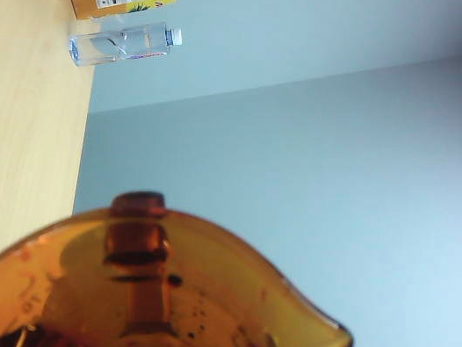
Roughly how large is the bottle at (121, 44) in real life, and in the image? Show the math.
Real span ~ 23.2 cm
Edges: (70, 52), (181, 35)
Apparent span = sqrt((181 - 70)**2 + (52 - 35)**2) = 112 px
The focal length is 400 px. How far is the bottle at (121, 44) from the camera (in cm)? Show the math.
Distance = focal length * real span / apparent span = 400 * 23.2 / 112 = 82.9 cm
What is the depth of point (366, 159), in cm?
207.6
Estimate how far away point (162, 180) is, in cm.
221.7
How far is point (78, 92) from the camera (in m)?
0.840
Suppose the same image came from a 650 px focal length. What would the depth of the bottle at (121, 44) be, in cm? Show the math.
Distance = focal length * real span / apparent span = 650 * 23.2 / 112 = 134.6 cm
